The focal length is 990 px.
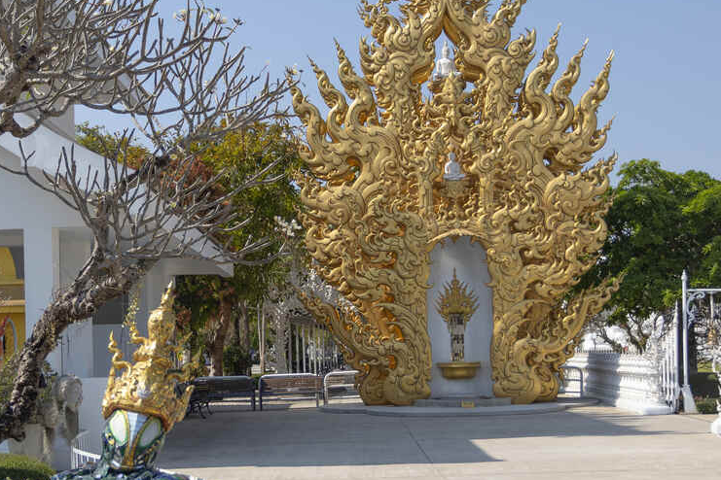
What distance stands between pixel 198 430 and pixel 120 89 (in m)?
10.5

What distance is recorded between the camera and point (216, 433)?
59.0ft

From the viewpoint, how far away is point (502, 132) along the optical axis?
22.7 m

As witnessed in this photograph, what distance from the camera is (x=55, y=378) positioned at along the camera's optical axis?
1008 cm

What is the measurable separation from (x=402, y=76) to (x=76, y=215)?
11.2 metres

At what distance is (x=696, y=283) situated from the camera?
82.5 ft

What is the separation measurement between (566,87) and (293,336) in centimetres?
2729

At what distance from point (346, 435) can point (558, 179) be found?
8130mm

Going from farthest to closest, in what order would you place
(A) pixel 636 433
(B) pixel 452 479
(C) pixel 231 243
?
(C) pixel 231 243 → (A) pixel 636 433 → (B) pixel 452 479

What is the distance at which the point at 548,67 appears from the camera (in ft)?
75.3

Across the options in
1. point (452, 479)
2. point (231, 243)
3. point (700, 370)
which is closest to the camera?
point (452, 479)

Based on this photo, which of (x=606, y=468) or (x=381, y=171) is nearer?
(x=606, y=468)

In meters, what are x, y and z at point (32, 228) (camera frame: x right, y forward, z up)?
(-4.56, 13.43, 0.16)

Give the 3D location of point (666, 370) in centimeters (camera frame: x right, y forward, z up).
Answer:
(649, 2155, -281)

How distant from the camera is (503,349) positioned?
22.5m

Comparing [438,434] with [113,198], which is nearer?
[113,198]

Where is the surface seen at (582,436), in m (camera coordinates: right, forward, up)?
(3.71, 16.81, -3.33)

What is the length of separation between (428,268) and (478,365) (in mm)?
2528

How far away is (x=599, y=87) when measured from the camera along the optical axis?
23.1 metres

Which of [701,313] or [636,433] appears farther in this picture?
[701,313]

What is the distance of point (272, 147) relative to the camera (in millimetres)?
26832

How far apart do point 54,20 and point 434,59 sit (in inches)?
622

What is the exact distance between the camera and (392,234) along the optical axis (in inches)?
871
